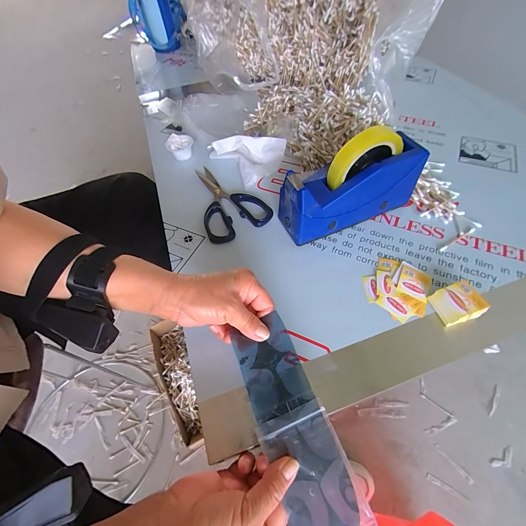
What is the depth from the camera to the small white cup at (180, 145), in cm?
53.5
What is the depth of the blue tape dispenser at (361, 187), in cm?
38.1
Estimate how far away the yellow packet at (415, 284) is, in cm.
35.6
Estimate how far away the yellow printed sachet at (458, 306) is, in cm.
32.7
